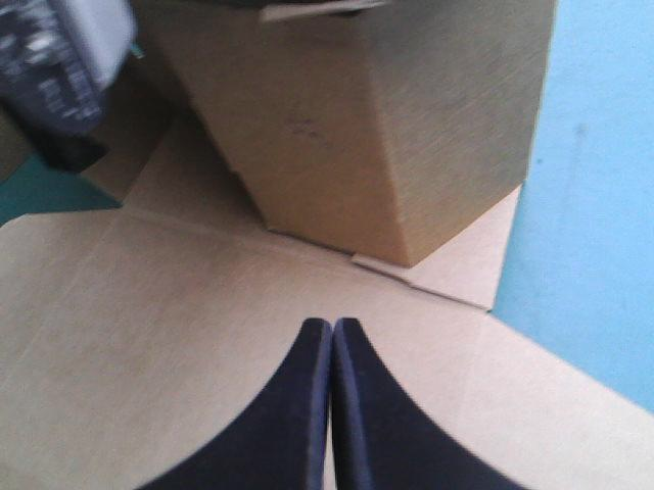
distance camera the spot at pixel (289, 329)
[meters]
0.310 m
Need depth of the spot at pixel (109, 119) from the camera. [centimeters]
37.8 cm
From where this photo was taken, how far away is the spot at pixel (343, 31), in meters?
0.171 m
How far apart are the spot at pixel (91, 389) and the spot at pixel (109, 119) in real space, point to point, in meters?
0.191 m
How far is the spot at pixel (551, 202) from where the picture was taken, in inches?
12.4 in
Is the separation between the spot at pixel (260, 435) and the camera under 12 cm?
Yes
